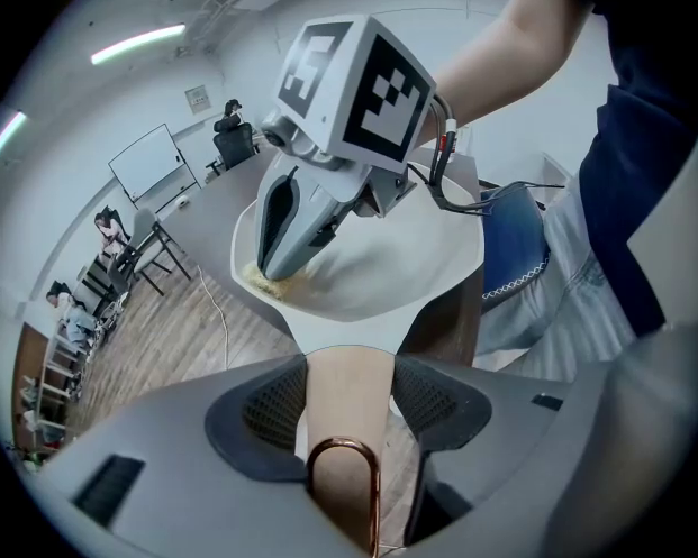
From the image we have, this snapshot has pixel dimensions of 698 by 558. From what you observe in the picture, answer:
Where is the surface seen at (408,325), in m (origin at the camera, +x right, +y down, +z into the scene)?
(0.039, 0.030, 0.106)

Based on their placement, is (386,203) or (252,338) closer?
(386,203)

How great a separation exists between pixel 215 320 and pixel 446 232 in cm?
154.5

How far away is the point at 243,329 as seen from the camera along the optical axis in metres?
1.08

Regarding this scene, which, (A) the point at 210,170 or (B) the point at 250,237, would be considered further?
(A) the point at 210,170

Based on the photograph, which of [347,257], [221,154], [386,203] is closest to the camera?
[386,203]

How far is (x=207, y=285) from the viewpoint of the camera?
4.382ft

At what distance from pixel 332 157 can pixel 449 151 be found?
0.08 metres

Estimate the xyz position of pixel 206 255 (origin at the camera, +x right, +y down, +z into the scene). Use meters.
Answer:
(-0.333, -0.053, 0.326)

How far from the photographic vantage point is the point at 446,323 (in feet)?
0.64

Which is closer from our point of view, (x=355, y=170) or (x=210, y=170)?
(x=355, y=170)

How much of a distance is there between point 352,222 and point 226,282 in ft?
0.84

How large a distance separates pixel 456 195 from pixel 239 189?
0.68 m

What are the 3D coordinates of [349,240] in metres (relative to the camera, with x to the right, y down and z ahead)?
(0.000, -0.062, 0.270)

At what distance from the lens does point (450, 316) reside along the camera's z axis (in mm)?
200

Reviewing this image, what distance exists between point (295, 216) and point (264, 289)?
8.0 cm

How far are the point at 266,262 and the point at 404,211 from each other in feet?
0.76

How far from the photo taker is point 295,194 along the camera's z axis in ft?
0.38

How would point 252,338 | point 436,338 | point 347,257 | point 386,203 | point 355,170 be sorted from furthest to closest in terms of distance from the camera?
point 252,338, point 347,257, point 436,338, point 386,203, point 355,170

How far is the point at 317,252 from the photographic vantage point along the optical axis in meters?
0.14

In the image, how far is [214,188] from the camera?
0.62 metres

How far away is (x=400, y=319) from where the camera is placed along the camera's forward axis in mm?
108

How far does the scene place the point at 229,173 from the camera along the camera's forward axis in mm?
707
